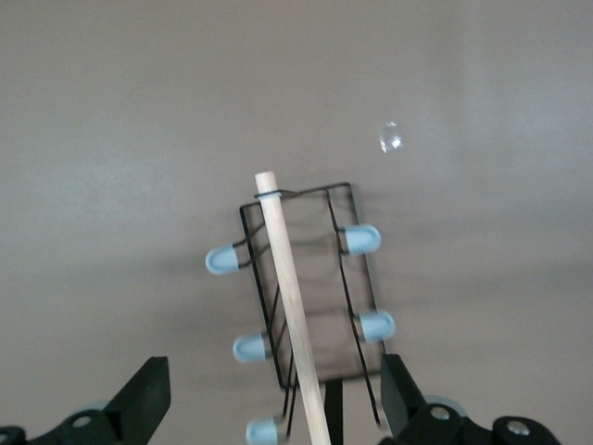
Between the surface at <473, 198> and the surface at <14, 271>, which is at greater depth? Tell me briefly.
The surface at <14, 271>, I'd say.

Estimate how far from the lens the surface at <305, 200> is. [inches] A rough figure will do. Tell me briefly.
About 16in.

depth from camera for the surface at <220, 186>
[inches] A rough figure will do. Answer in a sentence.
That's 17in.

